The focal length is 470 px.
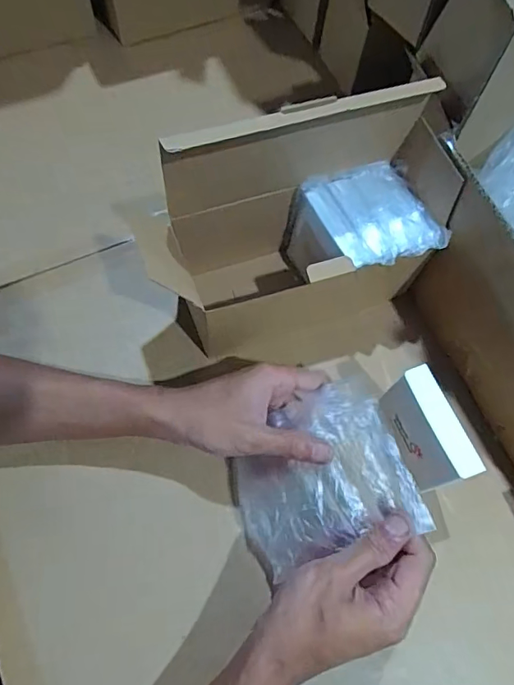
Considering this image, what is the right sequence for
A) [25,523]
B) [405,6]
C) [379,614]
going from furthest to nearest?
1. [405,6]
2. [25,523]
3. [379,614]

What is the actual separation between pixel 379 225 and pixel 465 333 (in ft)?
0.45

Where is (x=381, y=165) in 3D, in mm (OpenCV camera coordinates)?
(110, -156, 413)

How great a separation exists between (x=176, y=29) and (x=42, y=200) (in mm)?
302

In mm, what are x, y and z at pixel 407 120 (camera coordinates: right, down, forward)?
(119, -176, 372)

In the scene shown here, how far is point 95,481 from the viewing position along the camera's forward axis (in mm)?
393

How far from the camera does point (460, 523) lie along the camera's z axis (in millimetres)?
397

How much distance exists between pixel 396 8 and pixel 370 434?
0.41m

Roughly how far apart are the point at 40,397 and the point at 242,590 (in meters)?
0.22

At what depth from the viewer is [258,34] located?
61.7cm

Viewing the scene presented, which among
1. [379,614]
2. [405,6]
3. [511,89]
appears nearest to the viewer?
[379,614]

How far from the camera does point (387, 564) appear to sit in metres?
0.31

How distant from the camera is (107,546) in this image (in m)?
0.38

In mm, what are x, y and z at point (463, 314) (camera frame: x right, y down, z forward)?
(194, -26, 442)

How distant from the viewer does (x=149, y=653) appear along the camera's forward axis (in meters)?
0.35

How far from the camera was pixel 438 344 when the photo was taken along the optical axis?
47.6 centimetres

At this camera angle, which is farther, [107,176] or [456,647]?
[107,176]

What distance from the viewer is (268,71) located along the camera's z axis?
1.989ft

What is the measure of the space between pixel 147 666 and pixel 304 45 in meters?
0.68

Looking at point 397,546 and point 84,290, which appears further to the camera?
point 84,290

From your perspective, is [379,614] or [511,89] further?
[511,89]

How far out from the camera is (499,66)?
1.016 ft
